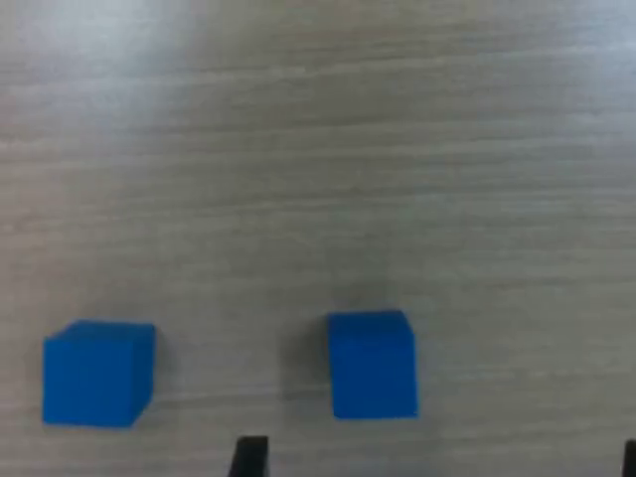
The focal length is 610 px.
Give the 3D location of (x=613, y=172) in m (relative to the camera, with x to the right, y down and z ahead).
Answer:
(0.096, -0.022, 0.198)

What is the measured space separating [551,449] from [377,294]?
0.267ft

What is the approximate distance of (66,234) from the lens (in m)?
0.198

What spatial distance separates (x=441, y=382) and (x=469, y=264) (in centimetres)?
4.1

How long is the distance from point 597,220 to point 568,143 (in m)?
0.027

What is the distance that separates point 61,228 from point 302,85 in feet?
0.296

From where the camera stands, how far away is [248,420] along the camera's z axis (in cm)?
20.8

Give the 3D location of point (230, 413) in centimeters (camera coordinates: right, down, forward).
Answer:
(-3.0, 5.9, 20.8)

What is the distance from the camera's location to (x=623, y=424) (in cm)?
21.0

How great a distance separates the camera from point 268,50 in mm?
191

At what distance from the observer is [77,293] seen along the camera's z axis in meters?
0.201

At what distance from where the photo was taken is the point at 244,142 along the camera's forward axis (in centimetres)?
19.5

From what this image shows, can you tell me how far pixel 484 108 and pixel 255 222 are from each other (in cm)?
8.2

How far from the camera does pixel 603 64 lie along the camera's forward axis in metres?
0.193

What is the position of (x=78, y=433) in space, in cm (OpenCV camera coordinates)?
(-8.1, 6.6, 20.8)

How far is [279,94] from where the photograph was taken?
0.193m

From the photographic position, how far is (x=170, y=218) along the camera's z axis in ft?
0.650

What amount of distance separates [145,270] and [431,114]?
10.6cm
